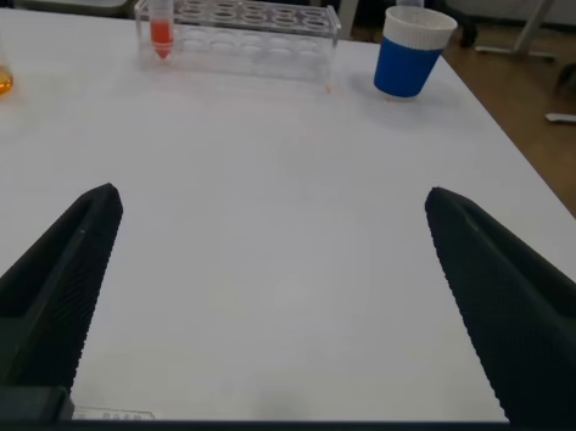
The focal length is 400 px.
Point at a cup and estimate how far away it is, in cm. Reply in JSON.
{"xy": [419, 28], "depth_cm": 42.2}
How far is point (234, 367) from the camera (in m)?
0.23
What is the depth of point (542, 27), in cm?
324.8
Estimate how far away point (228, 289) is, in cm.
26.9
